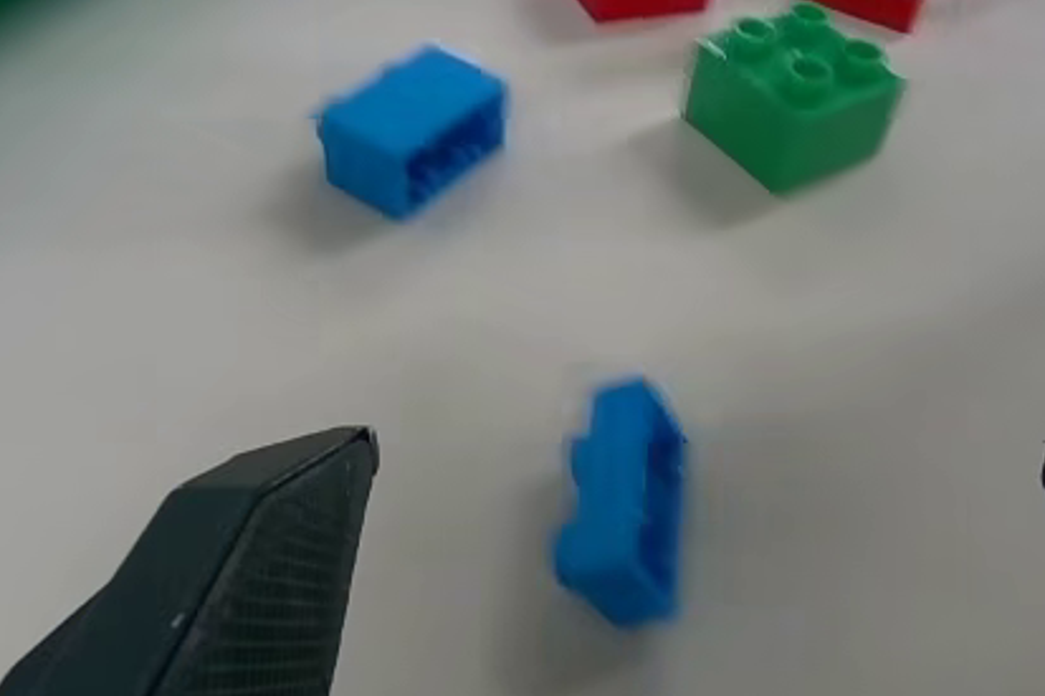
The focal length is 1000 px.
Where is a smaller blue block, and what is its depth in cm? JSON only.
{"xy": [621, 504], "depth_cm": 12.8}
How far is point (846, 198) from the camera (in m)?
0.198
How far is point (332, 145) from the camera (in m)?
0.179
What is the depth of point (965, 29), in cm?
24.4
